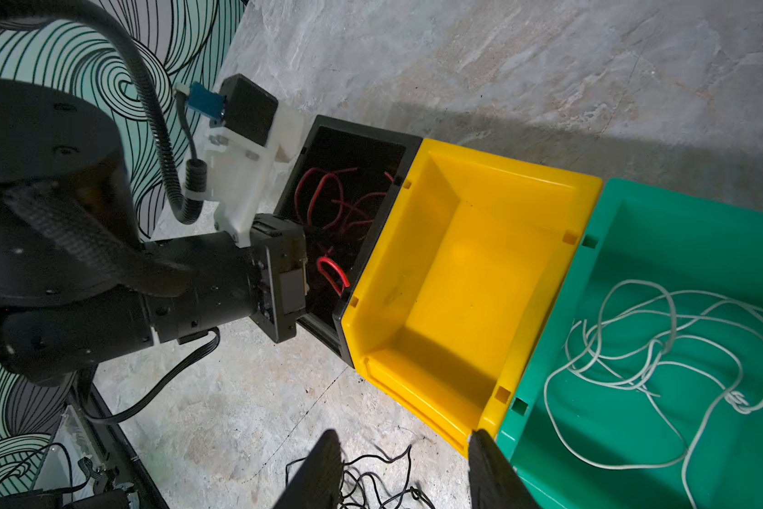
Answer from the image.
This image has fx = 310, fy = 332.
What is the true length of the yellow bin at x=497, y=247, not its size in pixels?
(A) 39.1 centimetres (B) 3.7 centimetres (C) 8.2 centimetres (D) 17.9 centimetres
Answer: D
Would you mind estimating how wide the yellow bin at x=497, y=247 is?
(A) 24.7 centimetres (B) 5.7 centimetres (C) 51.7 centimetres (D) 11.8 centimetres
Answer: D
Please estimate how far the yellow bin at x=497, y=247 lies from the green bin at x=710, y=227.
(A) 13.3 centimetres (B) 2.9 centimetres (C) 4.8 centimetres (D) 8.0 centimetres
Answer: A
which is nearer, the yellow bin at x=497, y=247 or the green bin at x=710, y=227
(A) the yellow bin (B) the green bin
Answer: B
